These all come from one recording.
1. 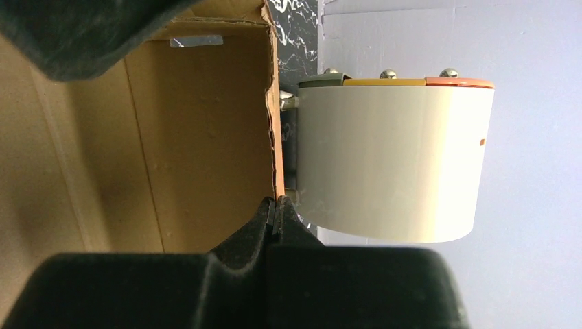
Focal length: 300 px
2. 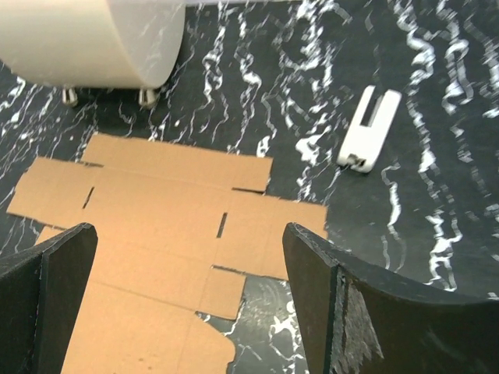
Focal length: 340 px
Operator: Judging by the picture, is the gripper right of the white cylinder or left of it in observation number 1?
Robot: Left
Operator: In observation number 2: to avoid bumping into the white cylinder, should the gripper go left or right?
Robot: Right
